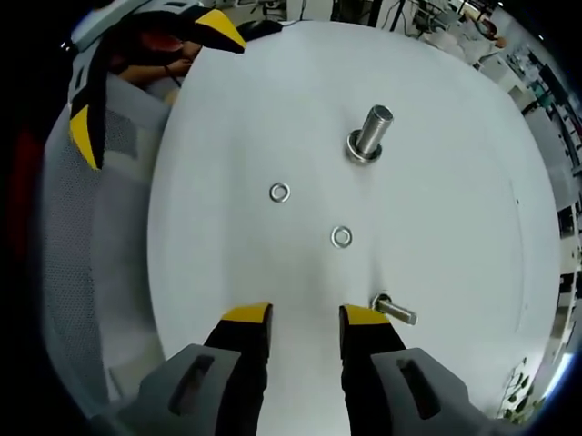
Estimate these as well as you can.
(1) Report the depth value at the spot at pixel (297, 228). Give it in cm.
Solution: roughly 17 centimeters
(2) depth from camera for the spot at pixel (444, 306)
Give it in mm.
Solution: roughly 153 millimeters
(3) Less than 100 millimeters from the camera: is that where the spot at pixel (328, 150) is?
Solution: no
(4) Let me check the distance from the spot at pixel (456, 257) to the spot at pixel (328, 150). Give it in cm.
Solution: roughly 19 centimeters
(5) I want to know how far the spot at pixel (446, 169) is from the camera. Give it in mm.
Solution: roughly 184 millimeters
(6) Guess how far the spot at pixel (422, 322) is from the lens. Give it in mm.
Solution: roughly 151 millimeters
